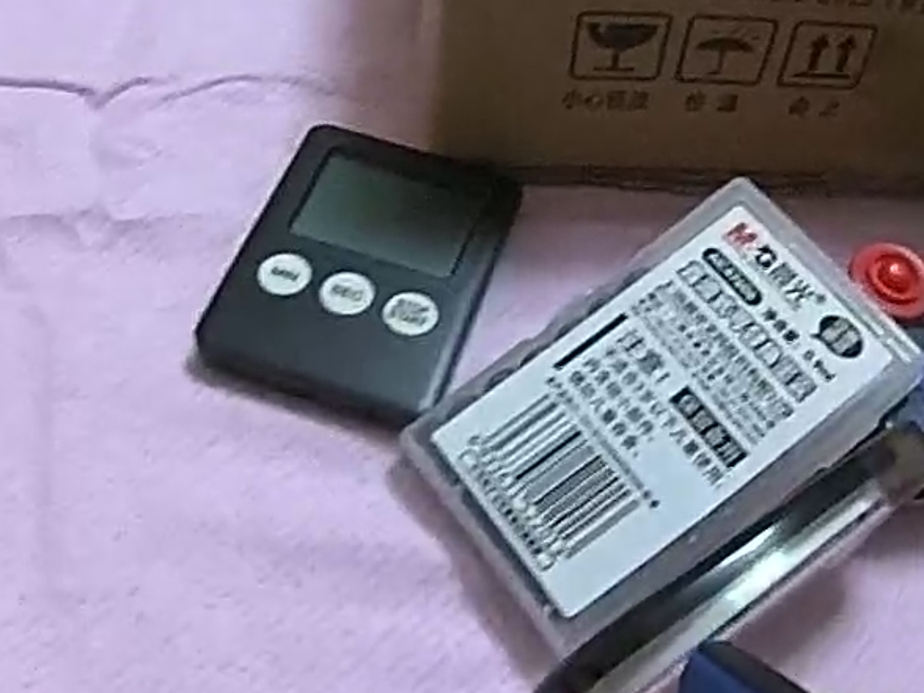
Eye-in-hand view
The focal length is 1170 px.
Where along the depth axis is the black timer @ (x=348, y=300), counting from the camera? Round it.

Approx. 24 centimetres.

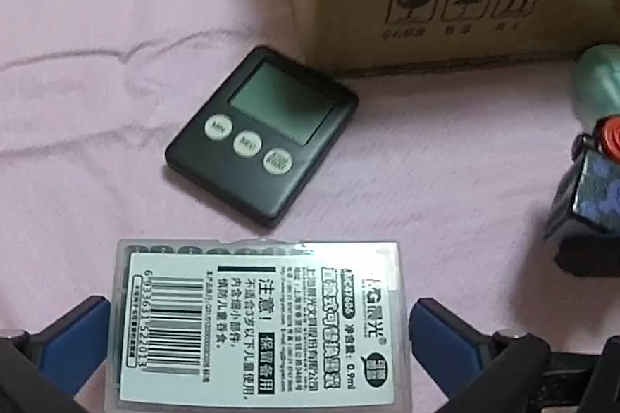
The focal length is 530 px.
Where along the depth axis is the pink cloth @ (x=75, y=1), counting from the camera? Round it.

Approx. 25 centimetres.

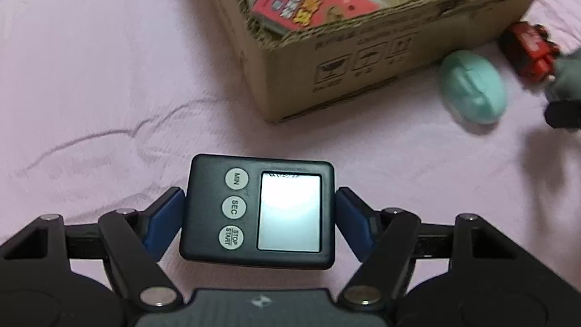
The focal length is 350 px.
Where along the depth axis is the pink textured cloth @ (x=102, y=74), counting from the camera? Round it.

Approx. 24 centimetres.

